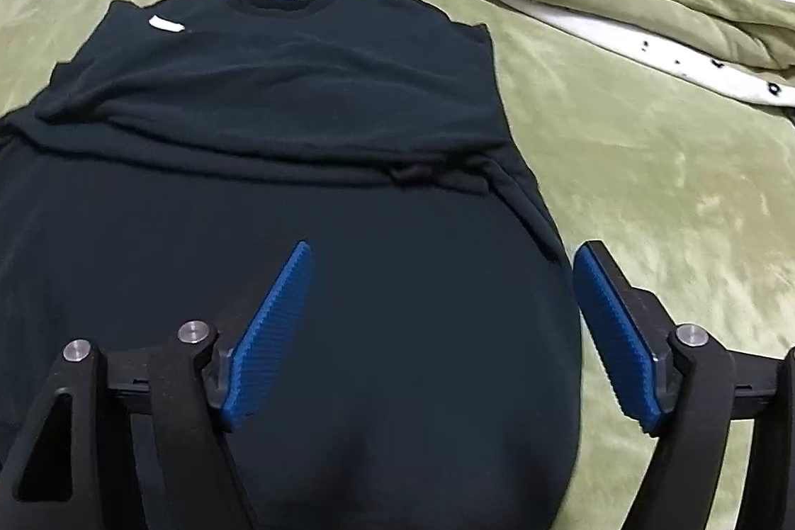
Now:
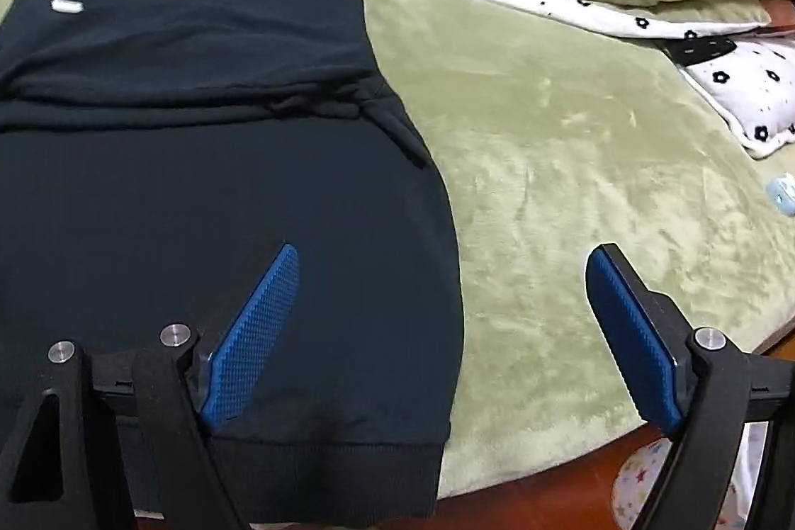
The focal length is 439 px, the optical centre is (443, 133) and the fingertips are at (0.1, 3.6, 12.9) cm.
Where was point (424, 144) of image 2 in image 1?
[557, 233]
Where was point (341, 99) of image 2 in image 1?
[470, 171]
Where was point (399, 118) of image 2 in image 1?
[532, 201]
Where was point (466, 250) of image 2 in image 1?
[590, 358]
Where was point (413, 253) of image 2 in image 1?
[536, 363]
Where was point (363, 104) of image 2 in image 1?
[494, 180]
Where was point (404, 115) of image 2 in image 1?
[538, 197]
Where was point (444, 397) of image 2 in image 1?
[545, 520]
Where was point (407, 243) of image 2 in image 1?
[531, 351]
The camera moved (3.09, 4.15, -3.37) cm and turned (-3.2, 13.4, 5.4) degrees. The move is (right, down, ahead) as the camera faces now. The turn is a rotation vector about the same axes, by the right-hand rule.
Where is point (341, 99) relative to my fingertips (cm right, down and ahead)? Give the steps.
Same point in image 1: (470, 171)
Lens distortion: small
With the camera's turn undone = (470, 171) rotated by (3.2, -13.4, -5.4) degrees = (369, 149)
Parallax in y = 149 − 99 = 50 px
Pixels from centre = 149 − 133 = 16 px
Depth = (focal length × move down − pixels from centre × move ahead) ÷ parallax = (439 × 4.15 − 16 × (-3.37)) ÷ 50 = (1821.85 − (-53.92)) ÷ 50 = 1875.77 ÷ 50 = 37.5 cm
Right of the camera ≈ -8.9 cm
Down from the camera ≈ -2.9 cm
From the fingertips = (right, down, depth) − fingertips = (-8.9, -2.9, 37.5) − (0.1, 3.6, 12.9) = (-9.0, -6.5, 24.6) cm
If I closed now, would that point be between the fingertips? no
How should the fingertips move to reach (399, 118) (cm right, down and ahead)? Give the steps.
Same point in image 1: (532, 201)
Lens distortion: small
With the camera's turn undone = (532, 201) rotated by (3.2, -13.4, -5.4) degrees = (433, 171)
Parallax in y = 171 − 118 = 53 px
Pixels from centre = 171 − 133 = 38 px
Depth = (focal length × move down − pixels from centre × move ahead) ÷ parallax = (439 × 4.15 − 38 × (-3.37)) ÷ 53 = (1821.85 − (-128.06)) ÷ 53 = 1949.91 ÷ 53 = 36.8 cm
Right of the camera = (x − centre x) × depth ÷ focal length = (399 − 443) × 36.8 ÷ 439 = -3.7 cm
Down from the camera = (y − centre y) × depth ÷ focal length = (118 − 133) × 36.8 ÷ 439 = -1.3 cm
From the fingertips = (right, down, depth) − fingertips = (-3.7, -1.3, 36.8) − (0.1, 3.6, 12.9) = (-3.8, -4.9, 23.9) cm
If I closed now, would that point be between the fingertips? no
